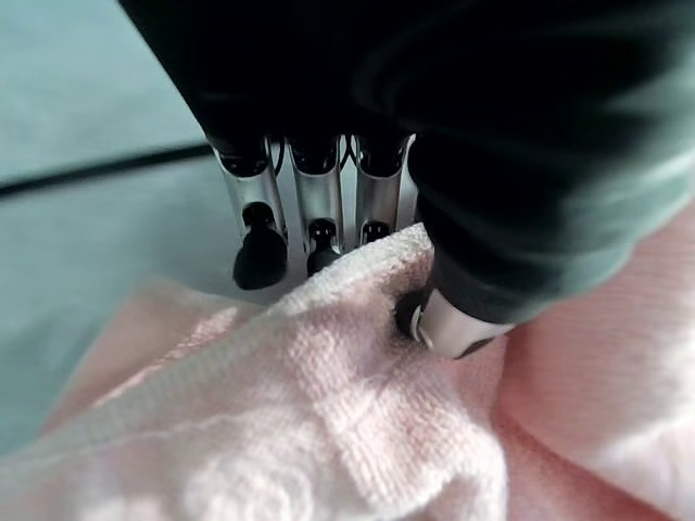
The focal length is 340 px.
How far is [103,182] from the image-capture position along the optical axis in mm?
183

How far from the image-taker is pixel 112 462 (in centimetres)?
15.2

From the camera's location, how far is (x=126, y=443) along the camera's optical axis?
0.155 m

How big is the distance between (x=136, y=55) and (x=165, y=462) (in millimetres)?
194

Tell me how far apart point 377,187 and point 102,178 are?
153 mm

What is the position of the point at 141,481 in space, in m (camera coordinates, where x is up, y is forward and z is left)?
(-0.088, 0.150, 0.095)

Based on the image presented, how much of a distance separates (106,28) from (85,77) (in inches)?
0.99

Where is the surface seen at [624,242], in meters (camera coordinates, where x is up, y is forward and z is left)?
(0.007, 0.061, -0.048)

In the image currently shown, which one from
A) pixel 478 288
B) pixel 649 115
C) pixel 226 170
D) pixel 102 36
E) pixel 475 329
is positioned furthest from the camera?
pixel 102 36

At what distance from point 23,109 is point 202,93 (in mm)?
154

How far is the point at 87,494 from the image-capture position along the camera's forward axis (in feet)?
0.485

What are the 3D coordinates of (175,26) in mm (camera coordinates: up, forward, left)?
(49, 65, 35)

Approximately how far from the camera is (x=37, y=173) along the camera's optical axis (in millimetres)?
174

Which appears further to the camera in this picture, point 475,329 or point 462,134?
point 475,329

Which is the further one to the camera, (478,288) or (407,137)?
(407,137)

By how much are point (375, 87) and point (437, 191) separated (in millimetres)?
22

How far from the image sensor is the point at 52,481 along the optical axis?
149 millimetres

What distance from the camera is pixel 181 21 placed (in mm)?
64

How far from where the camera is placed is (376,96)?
0.201 feet

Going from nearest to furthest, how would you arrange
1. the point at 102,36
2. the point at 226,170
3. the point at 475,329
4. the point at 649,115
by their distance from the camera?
the point at 649,115 → the point at 475,329 → the point at 226,170 → the point at 102,36

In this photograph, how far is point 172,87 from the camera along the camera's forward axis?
173mm

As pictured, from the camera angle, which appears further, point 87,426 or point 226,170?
point 87,426

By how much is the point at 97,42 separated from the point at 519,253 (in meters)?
0.211
